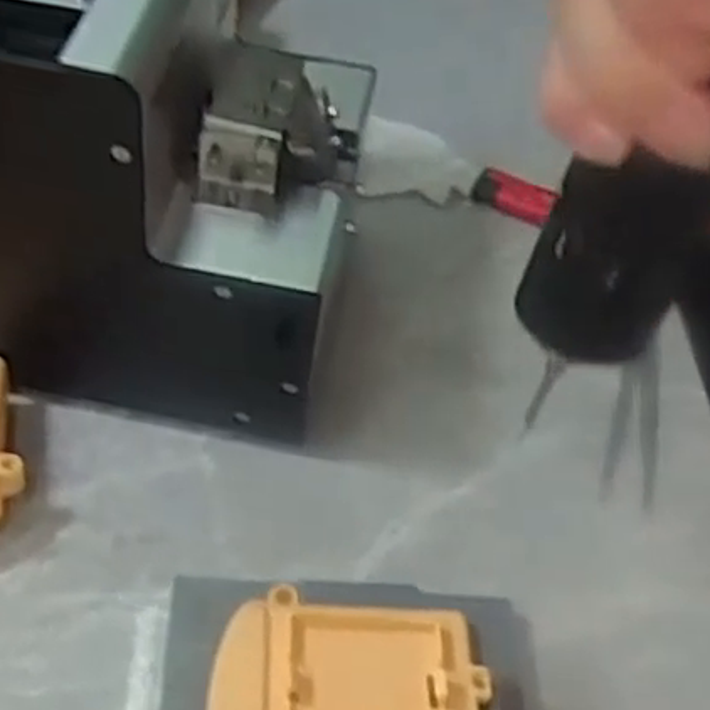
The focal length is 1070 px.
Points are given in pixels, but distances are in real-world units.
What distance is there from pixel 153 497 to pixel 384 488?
8.1cm

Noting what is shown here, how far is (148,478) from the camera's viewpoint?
37.4 cm

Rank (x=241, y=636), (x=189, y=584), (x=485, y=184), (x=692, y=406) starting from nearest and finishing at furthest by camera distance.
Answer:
(x=241, y=636)
(x=189, y=584)
(x=692, y=406)
(x=485, y=184)

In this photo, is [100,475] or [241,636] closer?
[241,636]

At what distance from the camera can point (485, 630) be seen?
0.35 meters

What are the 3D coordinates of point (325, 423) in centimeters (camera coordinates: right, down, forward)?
(-1.1, 2.5, 39.9)

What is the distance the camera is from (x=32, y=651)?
0.33 metres

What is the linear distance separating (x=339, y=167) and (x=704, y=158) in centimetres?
19.7

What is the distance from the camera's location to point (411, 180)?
48.8 cm

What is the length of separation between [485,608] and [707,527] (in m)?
0.09

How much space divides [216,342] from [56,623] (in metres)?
0.11

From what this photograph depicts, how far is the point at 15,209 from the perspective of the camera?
35.4cm

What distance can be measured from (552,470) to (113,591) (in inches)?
6.28

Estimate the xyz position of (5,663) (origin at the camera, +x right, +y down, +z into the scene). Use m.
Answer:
(-0.108, 0.095, 0.321)

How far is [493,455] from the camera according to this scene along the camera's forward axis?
0.39m

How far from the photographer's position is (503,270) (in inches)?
18.19

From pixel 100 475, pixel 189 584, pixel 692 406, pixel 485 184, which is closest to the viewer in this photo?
pixel 189 584

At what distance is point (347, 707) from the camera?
26.8 cm

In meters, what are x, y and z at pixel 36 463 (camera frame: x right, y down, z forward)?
(-0.113, 0.038, 0.372)

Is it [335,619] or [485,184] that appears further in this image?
[485,184]

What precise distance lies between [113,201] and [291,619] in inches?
5.98

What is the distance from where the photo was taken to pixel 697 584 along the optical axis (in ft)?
1.22

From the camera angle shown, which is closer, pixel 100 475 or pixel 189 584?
pixel 189 584
